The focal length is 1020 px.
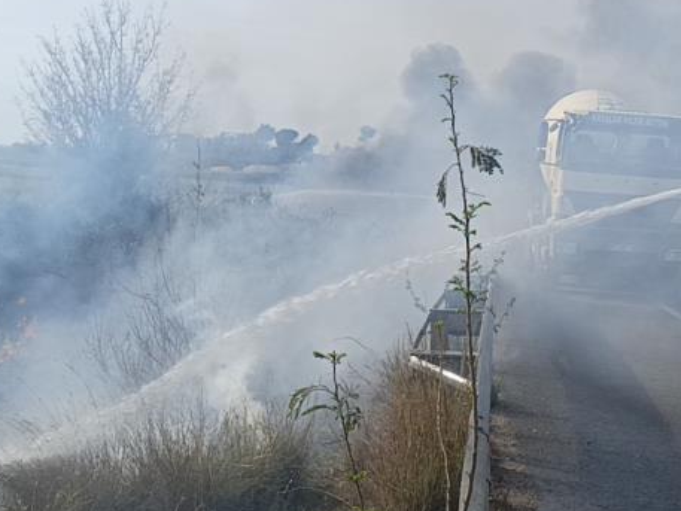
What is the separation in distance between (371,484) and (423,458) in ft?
1.19

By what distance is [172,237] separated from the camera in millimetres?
12204

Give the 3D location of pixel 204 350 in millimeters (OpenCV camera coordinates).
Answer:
(-1196, 858, 9466)

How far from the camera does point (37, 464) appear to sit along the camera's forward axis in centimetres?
538

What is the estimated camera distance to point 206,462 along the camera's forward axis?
5290mm

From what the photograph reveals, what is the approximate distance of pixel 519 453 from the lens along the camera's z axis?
6.82 metres

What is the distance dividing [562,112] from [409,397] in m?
14.3

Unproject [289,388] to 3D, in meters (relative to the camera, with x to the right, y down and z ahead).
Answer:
(-0.39, 1.07, 8.37)

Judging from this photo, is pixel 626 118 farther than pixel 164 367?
Yes

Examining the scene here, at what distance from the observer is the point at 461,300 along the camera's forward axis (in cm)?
954

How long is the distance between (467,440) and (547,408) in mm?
3376

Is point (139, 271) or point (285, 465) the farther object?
point (139, 271)

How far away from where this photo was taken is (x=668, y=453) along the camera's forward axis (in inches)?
269

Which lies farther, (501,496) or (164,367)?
(164,367)

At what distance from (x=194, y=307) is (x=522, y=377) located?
11.3 feet

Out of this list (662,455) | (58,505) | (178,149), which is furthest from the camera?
(178,149)

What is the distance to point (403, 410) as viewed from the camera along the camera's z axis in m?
5.40

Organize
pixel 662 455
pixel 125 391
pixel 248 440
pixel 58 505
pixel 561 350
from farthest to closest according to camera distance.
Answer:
pixel 561 350 → pixel 125 391 → pixel 662 455 → pixel 248 440 → pixel 58 505

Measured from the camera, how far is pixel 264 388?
8.36 meters

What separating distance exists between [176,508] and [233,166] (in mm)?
25787

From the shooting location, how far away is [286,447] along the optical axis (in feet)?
18.9

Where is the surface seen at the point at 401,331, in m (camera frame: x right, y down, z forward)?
(0.70, 0.87, 11.69)

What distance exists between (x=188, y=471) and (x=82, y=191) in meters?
8.54
